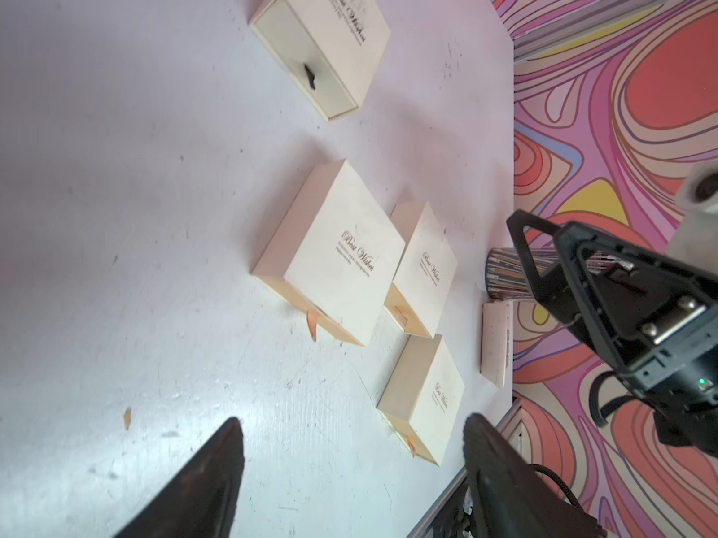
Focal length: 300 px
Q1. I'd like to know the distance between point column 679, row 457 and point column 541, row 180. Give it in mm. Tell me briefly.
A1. Just about 511 mm.

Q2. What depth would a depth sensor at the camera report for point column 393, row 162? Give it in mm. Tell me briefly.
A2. Looks like 307 mm.

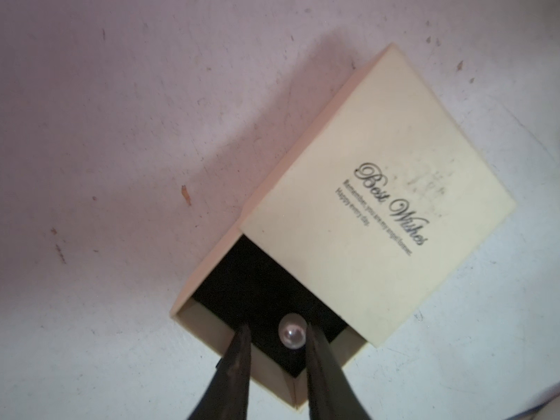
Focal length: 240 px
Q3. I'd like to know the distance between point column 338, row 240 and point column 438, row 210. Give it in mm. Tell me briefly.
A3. Just about 42 mm.

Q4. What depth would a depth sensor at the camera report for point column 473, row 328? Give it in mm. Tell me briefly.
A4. Looks like 147 mm.

